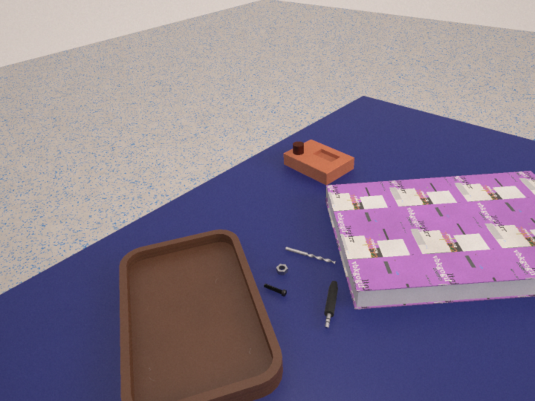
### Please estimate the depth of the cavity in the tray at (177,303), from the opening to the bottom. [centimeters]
1 cm

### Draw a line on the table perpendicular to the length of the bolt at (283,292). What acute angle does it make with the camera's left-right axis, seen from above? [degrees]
57°

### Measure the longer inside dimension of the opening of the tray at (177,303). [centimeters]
16 cm

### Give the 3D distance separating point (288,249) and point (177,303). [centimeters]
12 cm

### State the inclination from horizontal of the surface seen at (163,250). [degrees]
88°

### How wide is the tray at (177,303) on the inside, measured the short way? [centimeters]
10 cm

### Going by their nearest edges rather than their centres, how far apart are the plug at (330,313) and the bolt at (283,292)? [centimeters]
4 cm

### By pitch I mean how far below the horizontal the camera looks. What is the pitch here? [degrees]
36°

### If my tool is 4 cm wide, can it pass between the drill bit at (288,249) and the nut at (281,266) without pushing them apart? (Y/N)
N

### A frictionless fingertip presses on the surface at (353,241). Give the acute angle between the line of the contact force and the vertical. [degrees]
0°

